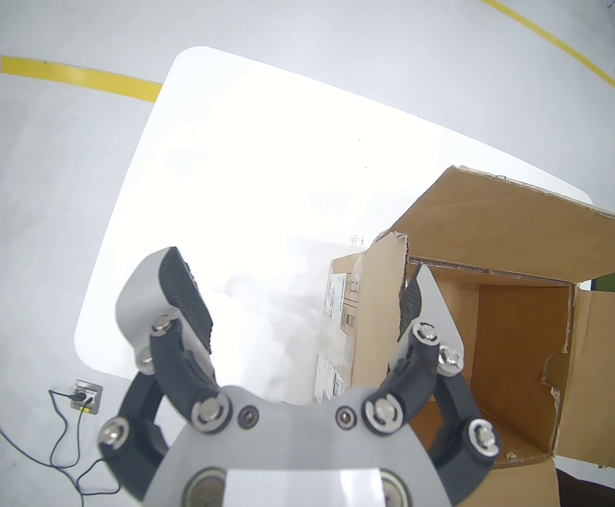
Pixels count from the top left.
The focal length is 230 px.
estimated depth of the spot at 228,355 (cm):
36.8
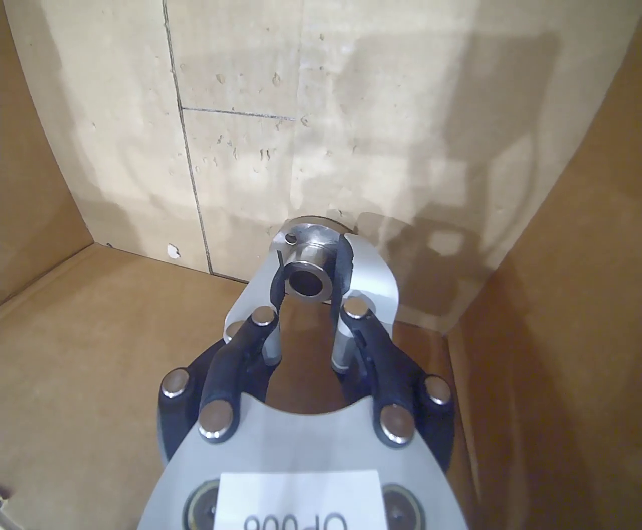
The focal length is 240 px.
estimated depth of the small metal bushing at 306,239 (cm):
14.7
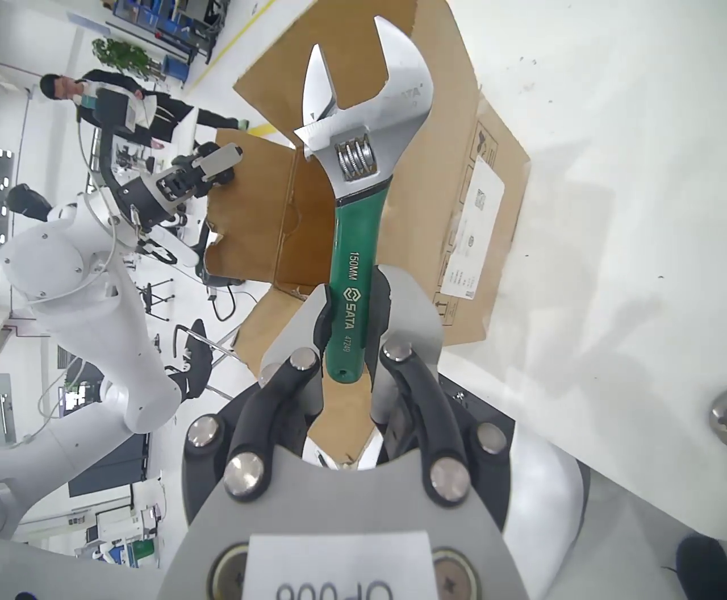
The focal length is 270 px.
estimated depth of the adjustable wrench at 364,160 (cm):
10.9
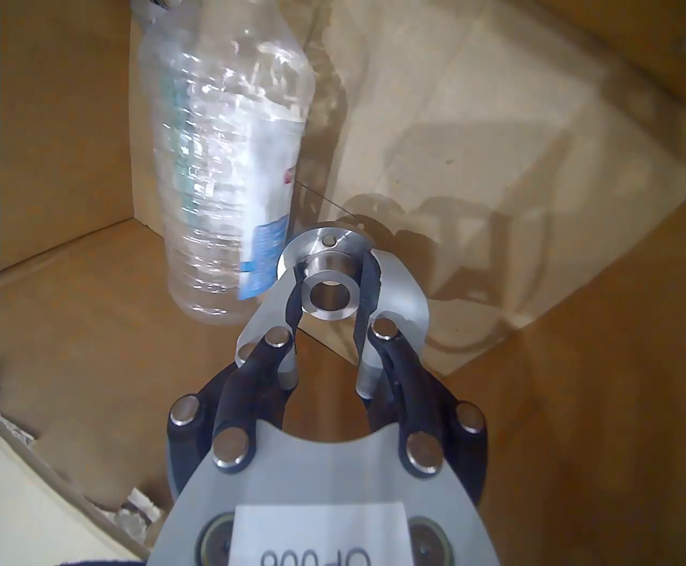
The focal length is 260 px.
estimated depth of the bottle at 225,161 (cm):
10.2
